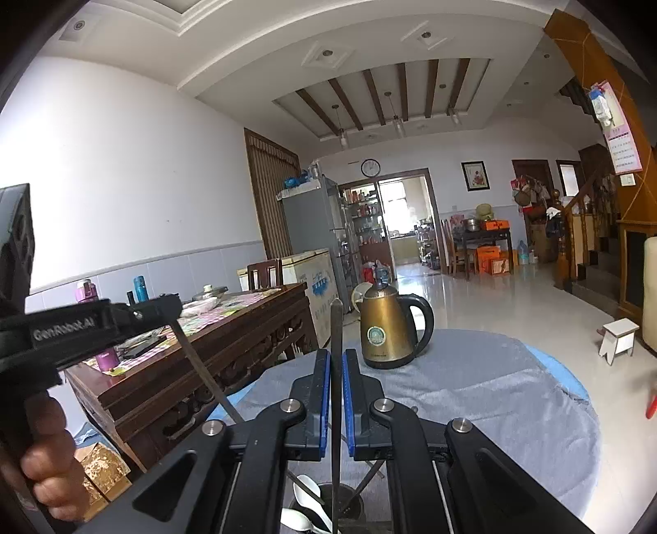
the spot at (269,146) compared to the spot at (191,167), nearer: spot at (191,167)
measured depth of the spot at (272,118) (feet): 8.7
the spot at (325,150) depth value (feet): 13.8
